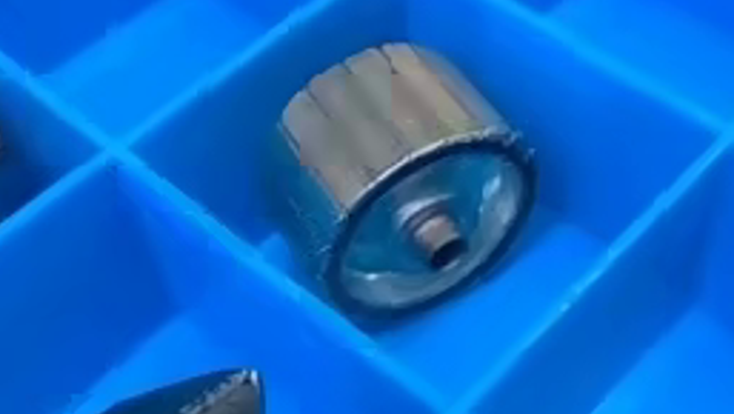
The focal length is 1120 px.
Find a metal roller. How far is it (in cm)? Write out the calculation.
Position in the image: (404, 175)
Opposite edges: (309, 83), (476, 278)
Span in pixels = sqrt((476 - 309)**2 + (278 - 83)**2) = 257 px
True span ~ 3.6 cm
Depth = focal length * true span / span in pixels = 1120 * 3.6 / 257 = 15.7 cm
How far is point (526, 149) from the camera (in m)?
0.155
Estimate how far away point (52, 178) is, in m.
0.156
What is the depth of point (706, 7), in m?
0.192
